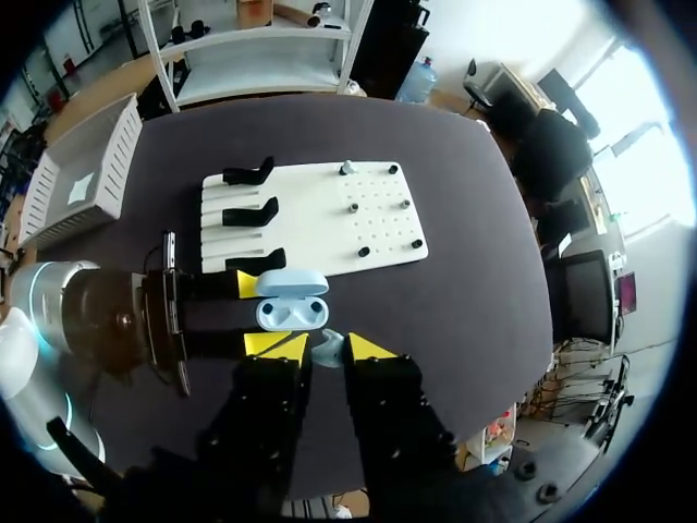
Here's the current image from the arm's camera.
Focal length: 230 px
Prompt: Pixel (261, 375) and pixel (442, 123): distance (mm)?
Response: Looks like 559 mm.

Prompt: Please report the distance between the lens and pixel (341, 441). I need it in mm.
Response: Pixel (341, 441) sits about 226 mm away.

Prompt: Which is at less depth: pixel (188, 399) or pixel (517, 159)?
Response: Closer: pixel (188, 399)

